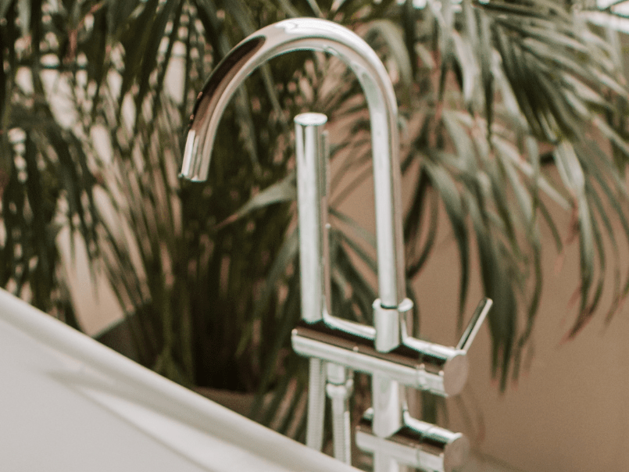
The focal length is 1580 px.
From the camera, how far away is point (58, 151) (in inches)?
79.3

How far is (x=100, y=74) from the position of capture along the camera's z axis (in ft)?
6.19

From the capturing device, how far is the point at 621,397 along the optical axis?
2582mm

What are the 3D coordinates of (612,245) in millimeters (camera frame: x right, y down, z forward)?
(420, 15, 2279)

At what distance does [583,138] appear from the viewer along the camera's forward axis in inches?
79.6

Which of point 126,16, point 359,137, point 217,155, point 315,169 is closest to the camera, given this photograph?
point 315,169

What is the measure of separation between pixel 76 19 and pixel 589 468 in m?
1.28

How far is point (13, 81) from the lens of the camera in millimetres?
1945

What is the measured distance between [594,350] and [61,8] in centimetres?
110

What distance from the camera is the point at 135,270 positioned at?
226cm

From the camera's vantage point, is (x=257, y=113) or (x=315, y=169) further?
(x=257, y=113)

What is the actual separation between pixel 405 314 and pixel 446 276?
126cm

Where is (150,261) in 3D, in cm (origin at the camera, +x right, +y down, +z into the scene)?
(-23, 4, 223)

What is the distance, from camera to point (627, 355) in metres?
2.56

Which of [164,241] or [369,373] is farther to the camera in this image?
[164,241]

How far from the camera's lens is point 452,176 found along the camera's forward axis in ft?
6.85

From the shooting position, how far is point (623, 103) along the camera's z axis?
226cm

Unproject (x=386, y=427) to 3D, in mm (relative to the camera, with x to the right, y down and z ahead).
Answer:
(72, 193, 1593)

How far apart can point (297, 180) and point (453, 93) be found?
0.67m

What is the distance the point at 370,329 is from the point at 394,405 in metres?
0.08

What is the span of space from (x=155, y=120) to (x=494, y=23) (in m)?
0.43

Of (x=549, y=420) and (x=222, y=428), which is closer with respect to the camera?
(x=222, y=428)

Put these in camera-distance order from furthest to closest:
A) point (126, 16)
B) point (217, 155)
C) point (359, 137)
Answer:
point (359, 137), point (217, 155), point (126, 16)
